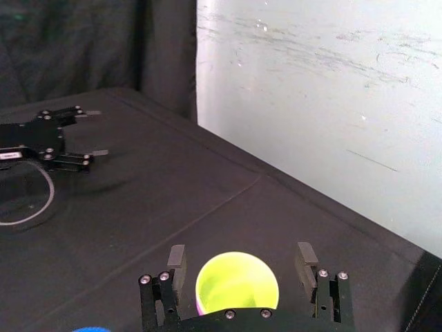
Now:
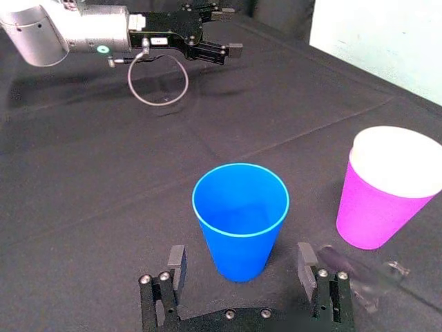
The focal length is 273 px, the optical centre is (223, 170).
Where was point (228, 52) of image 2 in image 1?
[93, 160]
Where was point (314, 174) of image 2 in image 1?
[188, 281]
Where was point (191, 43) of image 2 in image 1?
[48, 157]
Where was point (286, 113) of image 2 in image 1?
[164, 206]
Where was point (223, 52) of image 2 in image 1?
[86, 162]
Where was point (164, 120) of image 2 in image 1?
[27, 235]
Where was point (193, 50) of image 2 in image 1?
[51, 163]
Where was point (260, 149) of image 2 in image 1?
[134, 259]
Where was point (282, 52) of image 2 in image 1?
[164, 132]
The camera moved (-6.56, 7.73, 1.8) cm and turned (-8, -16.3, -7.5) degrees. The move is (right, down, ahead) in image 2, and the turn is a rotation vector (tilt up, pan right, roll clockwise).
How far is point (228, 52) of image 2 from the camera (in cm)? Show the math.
Same point in image 1: (93, 160)
Lens distortion: small
Without the rotation = (93, 160) rotated by (8, 16.3, 7.5) degrees = (182, 113)
Disparity in y = 113 − 52 = 61 px
Pixels from centre = 113 − 170 = -57 px
Depth = (focal length × move down − pixels from centre × move ahead) / disparity = (273 × 7.73 − (-57) × 1.8) / 61 = (2110.29 − (-102.6)) / 61 = 2212.89 / 61 = 36.3 cm
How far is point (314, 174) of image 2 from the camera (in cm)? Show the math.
Same point in image 1: (188, 281)
Lens distortion: small
Without the rotation = (188, 281) rotated by (8, 16.3, 7.5) degrees = (255, 238)
Disparity in y = 238 − 174 = 64 px
Pixels from centre = 238 − 170 = 68 px
Depth = (focal length × move down − pixels from centre × move ahead) / disparity = (273 × 7.73 − 68 × 1.8) / 64 = (2110.29 − 122.4) / 64 = 1987.89 / 64 = 31.1 cm
